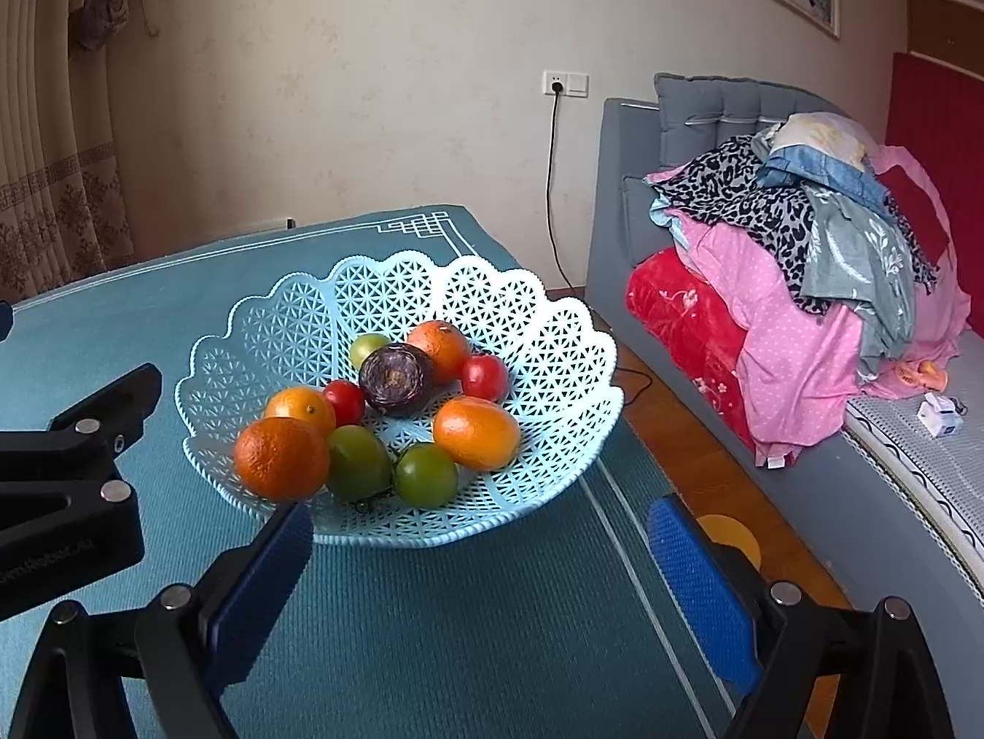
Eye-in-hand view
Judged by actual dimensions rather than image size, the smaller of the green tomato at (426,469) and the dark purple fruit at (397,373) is the green tomato.
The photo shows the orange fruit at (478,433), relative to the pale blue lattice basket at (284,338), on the right.
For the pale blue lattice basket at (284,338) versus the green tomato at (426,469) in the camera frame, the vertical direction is up.
